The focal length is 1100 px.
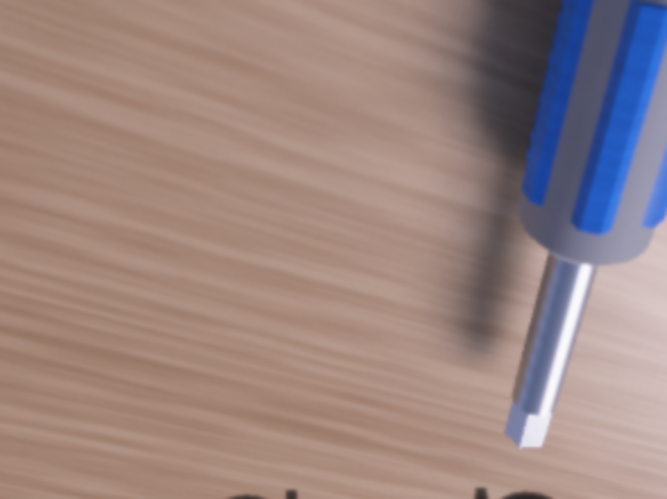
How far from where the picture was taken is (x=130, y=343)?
0.20 m

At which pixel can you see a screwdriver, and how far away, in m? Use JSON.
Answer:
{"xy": [613, 121], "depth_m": 0.156}

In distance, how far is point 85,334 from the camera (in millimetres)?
199

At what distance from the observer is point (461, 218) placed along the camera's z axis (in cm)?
19.4

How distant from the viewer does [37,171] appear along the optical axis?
173 millimetres

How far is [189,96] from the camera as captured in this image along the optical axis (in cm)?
16.8
